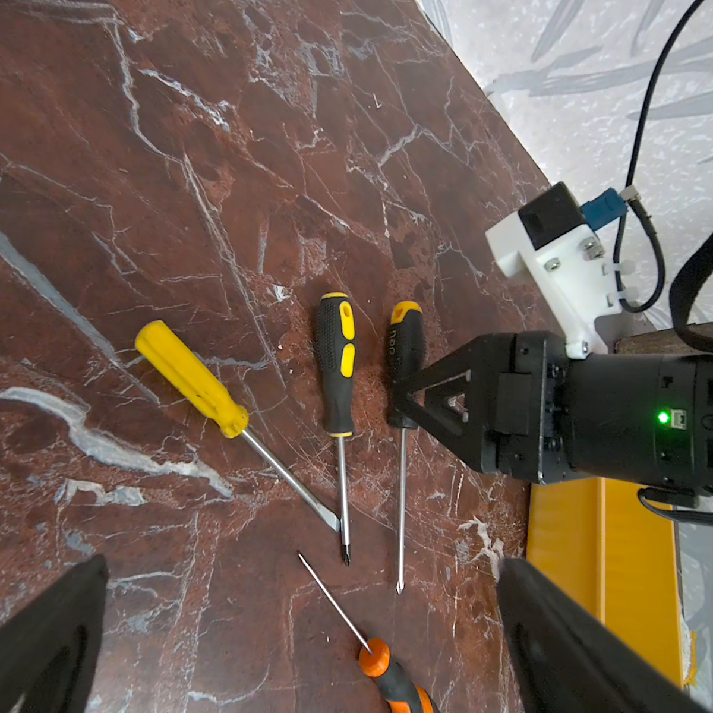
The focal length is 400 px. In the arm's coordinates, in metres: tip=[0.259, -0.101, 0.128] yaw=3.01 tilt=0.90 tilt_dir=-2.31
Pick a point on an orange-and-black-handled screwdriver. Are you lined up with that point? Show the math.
Orange-and-black-handled screwdriver: at (386, 669)
Going straight down, the gripper lands at: (153, 518)
Error right in the picture ~ 0.135 m
Error up in the picture ~ -0.088 m
Picture right, in the arm's axes = (cos(yaw), sin(yaw)) = (cos(3.01), sin(3.01)) = (-0.991, 0.131)
Picture up, in the arm's axes = (-sin(yaw), cos(yaw)) = (-0.131, -0.991)
Move = error right * picture right + error up * picture up = 0.135 * (-0.991, 0.131) + (-0.088) * (-0.131, -0.991) = (-0.122, 0.105) m
New position = tip + move = (0.259, -0.101) + (-0.122, 0.105) = (0.137, 0.004) m
Distance to move = sqrt((-0.122)**2 + 0.105**2) = 0.161 m
Lined up (within 0.02 m)? 0.161 >= 0.02, so no
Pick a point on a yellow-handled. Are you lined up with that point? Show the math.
Yellow-handled: at (164, 350)
Going straight down, the gripper lands at: (153, 518)
Error right in the picture ~ -0.005 m (measured parallel to the ground, though from here the point appears right of the landing spot)
Error up in the picture ~ 0.071 m
Picture right, in the arm's axes = (cos(yaw), sin(yaw)) = (cos(3.01), sin(3.01)) = (-0.991, 0.131)
Picture up, in the arm's axes = (-sin(yaw), cos(yaw)) = (-0.131, -0.991)
Move = error right * picture right + error up * picture up = -0.005 * (-0.991, 0.131) + 0.071 * (-0.131, -0.991) = (-0.004, -0.071) m
New position = tip + move = (0.259, -0.101) + (-0.004, -0.071) = (0.255, -0.172) m
Distance to move = sqrt((-0.004)**2 + (-0.071)**2) = 0.071 m
Lined up (within 0.02 m)? 0.071 >= 0.02, so no
